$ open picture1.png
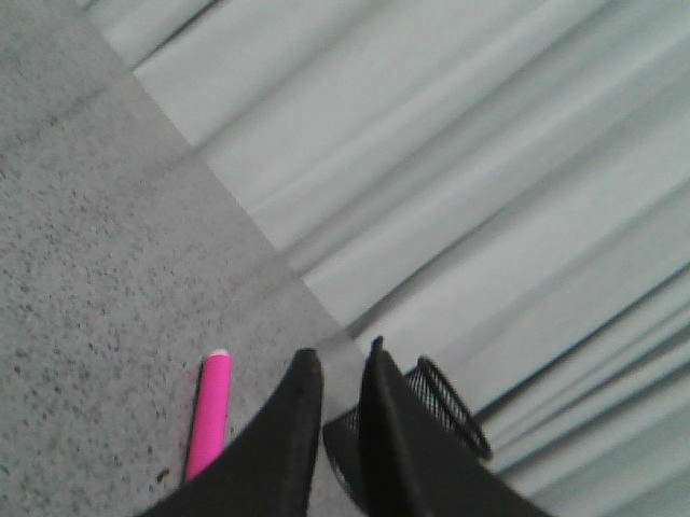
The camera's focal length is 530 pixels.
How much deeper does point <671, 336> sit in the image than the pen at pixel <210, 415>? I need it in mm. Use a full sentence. The camera's distance to point <671, 336> is greater than its distance to the pen at pixel <210, 415> by 441 millimetres.
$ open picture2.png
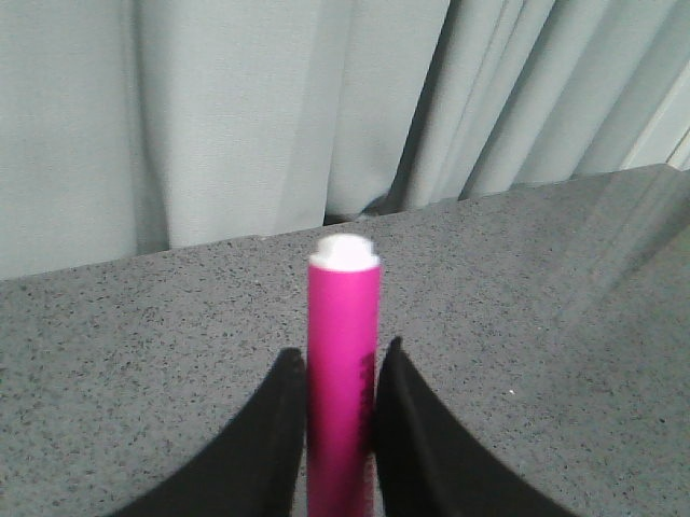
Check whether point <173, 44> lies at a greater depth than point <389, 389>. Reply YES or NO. YES.
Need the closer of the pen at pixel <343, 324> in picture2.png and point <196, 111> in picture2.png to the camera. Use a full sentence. Depth-wise, of the pen at pixel <343, 324> in picture2.png and point <196, 111> in picture2.png, the nearer is the pen at pixel <343, 324> in picture2.png.
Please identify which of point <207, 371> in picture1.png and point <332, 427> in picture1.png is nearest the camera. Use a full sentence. The nearer to the camera, of point <207, 371> in picture1.png and point <332, 427> in picture1.png, is point <207, 371> in picture1.png.
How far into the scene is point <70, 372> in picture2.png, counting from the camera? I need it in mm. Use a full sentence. Point <70, 372> in picture2.png has a depth from the camera of 275 millimetres.
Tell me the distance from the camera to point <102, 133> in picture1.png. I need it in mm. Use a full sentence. Point <102, 133> in picture1.png appears at a camera distance of 409 millimetres.
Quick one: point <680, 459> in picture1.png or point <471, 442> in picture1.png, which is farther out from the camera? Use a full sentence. Between point <471, 442> in picture1.png and point <680, 459> in picture1.png, the more distant from the lens is point <680, 459> in picture1.png.
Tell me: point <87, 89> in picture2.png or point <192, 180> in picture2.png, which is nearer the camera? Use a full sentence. Weighing point <87, 89> in picture2.png against point <192, 180> in picture2.png for camera distance, the nearer is point <87, 89> in picture2.png.
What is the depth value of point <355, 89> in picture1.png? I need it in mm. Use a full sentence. The camera's distance to point <355, 89> in picture1.png comes out to 603 millimetres.
